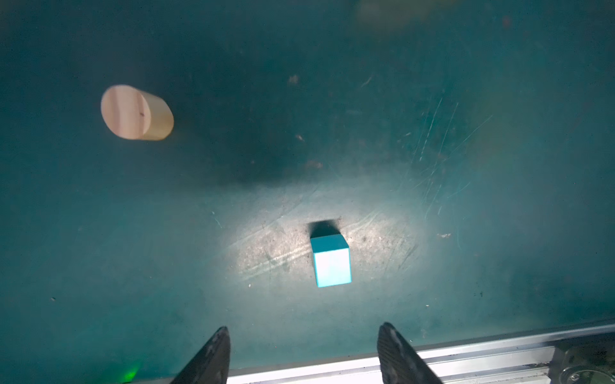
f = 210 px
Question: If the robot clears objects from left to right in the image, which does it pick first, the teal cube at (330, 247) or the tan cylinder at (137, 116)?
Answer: The tan cylinder.

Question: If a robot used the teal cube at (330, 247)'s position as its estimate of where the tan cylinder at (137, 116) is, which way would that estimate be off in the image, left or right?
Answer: Right.

